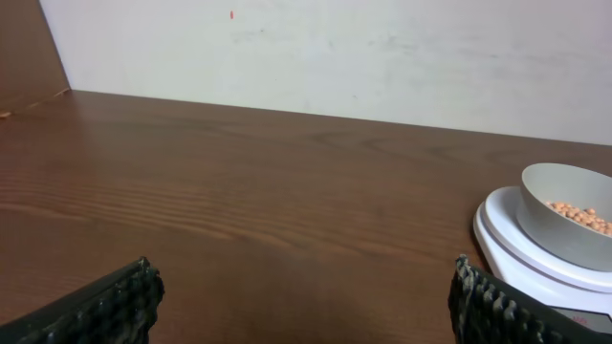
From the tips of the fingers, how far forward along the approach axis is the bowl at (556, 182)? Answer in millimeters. 219 mm
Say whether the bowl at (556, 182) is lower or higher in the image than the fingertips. higher
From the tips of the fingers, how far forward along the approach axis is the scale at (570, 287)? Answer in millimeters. 126 mm
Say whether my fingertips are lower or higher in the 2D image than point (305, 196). lower
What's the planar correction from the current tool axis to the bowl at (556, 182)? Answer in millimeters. right 264 mm / down 81 mm
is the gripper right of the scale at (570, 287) no
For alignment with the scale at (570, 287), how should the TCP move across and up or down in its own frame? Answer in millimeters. right 229 mm / down 135 mm
